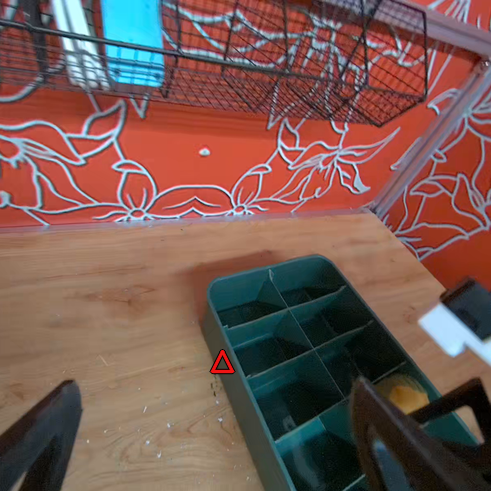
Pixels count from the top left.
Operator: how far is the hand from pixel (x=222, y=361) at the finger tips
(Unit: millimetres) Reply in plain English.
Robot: The separation between the fingertips and pixel (x=222, y=361) measures 278 mm.
